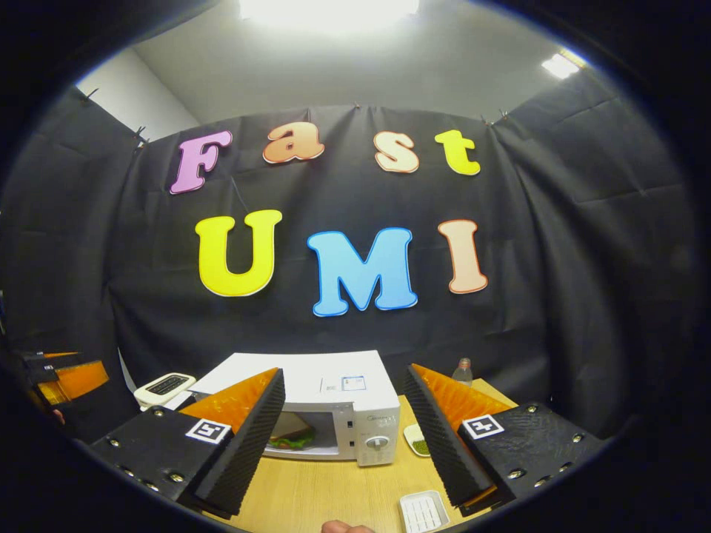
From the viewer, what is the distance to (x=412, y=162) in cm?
82.7

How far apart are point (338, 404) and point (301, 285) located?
0.464m

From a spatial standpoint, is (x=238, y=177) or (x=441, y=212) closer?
(x=238, y=177)

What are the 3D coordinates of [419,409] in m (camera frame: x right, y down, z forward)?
(0.039, 0.093, 0.110)

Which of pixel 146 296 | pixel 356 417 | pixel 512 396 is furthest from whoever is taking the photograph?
pixel 512 396

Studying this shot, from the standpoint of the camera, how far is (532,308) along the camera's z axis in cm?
75.4

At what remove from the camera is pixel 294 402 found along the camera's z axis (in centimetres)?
34.4

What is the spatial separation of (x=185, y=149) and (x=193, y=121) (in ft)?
4.676

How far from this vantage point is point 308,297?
740mm

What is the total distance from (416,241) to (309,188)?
0.425m

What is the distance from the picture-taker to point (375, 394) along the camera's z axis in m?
0.376

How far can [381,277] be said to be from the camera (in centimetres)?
78.2

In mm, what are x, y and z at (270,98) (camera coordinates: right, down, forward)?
(-685, -1647, 1430)

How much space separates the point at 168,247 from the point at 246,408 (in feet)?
2.751

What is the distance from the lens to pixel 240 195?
712 millimetres

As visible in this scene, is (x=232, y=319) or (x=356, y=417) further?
(x=232, y=319)

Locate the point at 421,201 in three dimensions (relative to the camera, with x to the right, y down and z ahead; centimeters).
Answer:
(24.6, -27.0, 82.1)

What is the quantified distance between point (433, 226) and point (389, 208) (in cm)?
17.6

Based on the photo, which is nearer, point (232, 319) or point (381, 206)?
point (232, 319)

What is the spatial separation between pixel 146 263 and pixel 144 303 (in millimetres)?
167

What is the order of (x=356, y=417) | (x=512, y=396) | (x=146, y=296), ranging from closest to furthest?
(x=356, y=417)
(x=146, y=296)
(x=512, y=396)

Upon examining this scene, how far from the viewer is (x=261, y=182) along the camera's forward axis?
2.384 feet

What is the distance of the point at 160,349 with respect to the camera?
0.572m
